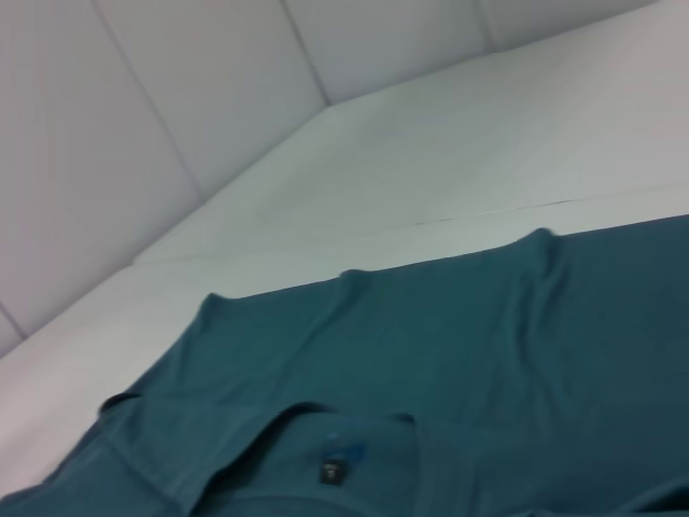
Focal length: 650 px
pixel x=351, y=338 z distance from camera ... 526 millimeters
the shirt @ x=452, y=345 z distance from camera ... 456 millimeters
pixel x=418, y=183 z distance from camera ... 771 millimeters
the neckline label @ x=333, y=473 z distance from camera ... 400 millimeters
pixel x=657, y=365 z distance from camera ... 358 millimeters
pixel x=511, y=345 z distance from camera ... 427 millimeters
